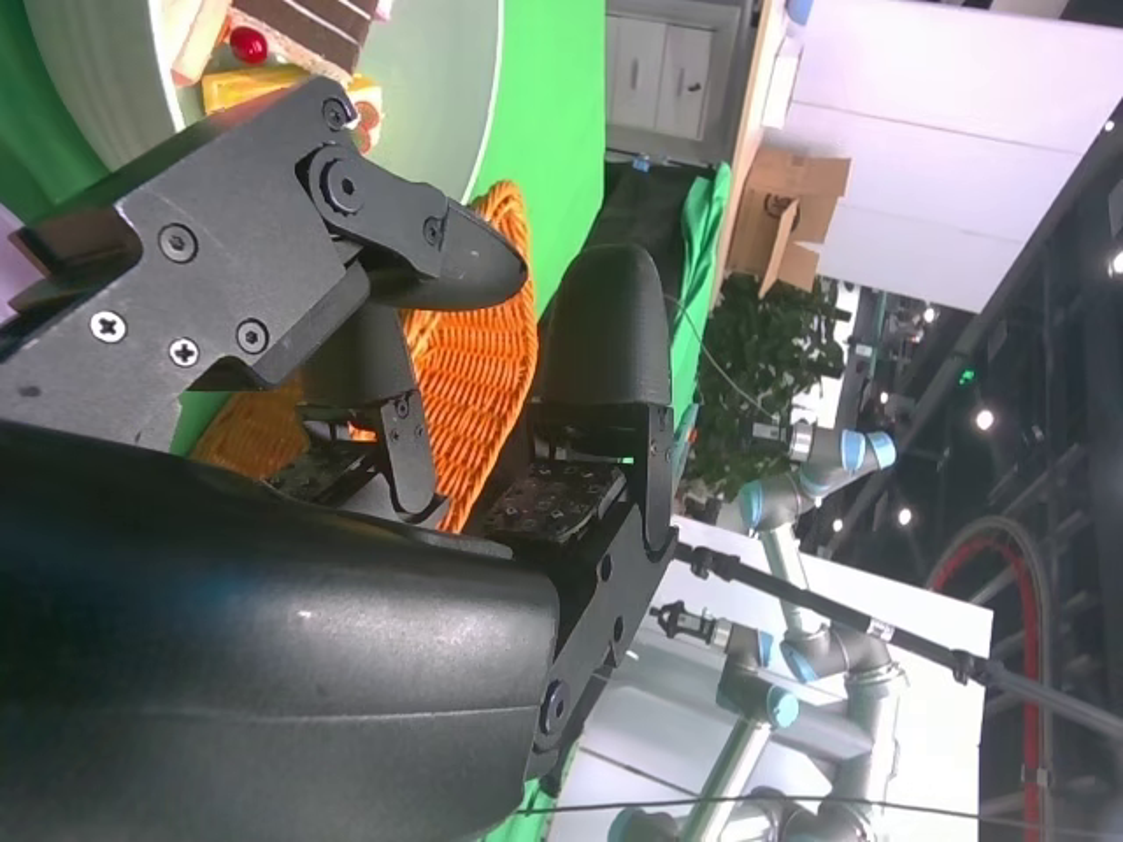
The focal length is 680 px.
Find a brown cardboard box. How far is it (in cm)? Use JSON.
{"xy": [793, 192], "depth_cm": 224.1}
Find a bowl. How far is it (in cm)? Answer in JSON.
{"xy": [434, 57], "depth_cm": 31.6}
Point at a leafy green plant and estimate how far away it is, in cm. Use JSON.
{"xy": [774, 346], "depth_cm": 427.5}
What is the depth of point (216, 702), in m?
0.065
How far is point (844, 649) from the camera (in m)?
1.598
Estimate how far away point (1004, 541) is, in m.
4.718
